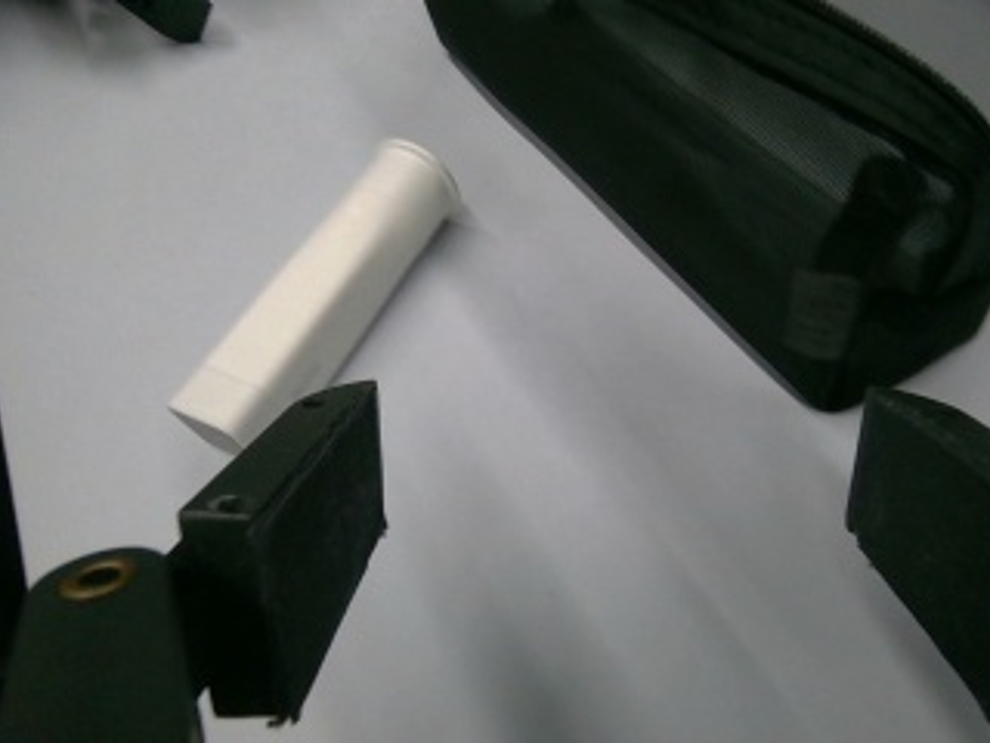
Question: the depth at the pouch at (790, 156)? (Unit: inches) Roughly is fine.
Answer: ~8 in.

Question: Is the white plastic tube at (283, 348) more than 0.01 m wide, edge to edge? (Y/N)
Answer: Y.

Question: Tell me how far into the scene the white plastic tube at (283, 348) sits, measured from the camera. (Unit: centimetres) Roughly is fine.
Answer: ~15 cm.

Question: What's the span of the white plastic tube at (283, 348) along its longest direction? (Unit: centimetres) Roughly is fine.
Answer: ~9 cm.

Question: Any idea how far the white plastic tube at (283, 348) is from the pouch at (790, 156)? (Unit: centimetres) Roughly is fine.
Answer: ~15 cm.

